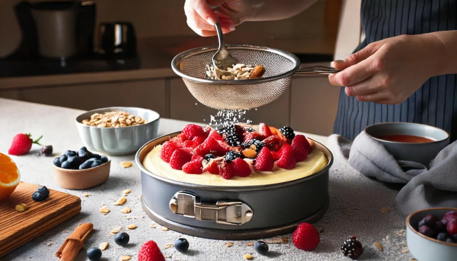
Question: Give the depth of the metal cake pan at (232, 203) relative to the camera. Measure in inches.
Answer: 29.7 inches.

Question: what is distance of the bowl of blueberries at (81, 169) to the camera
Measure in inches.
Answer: 34.3 inches.

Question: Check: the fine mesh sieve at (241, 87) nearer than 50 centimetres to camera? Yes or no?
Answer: No.

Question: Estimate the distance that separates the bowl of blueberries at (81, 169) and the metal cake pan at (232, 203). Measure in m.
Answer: 0.211 metres.

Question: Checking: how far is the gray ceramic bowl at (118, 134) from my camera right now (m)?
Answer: 0.951 metres.

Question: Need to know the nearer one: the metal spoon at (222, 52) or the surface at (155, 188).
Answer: The surface at (155, 188).

